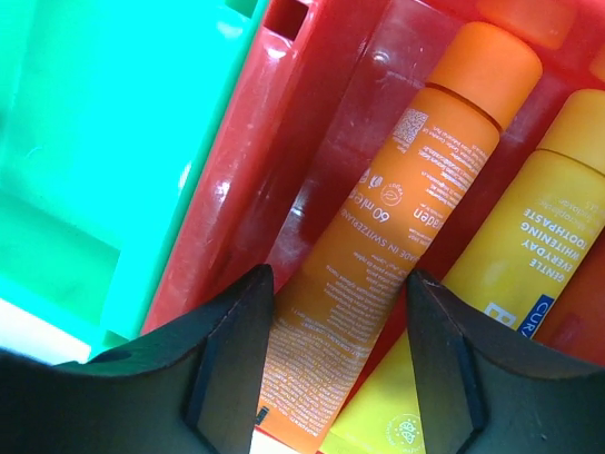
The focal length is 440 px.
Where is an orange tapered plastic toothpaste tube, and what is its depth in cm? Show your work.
Position in the image: (333, 306)
Opposite edges: (263, 428), (501, 30)
Size in pixels = sqrt((501 - 263)**2 + (428 - 30)**2) = 464 px
True size ~ 14.4 cm
Distance from the camera = focal length * true size / size in pixels = 440 * 14.4 / 464 = 13.7 cm
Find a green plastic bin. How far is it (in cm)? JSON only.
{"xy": [120, 50], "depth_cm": 16.4}
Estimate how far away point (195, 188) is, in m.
0.095
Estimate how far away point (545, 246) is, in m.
0.124
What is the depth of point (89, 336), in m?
0.153
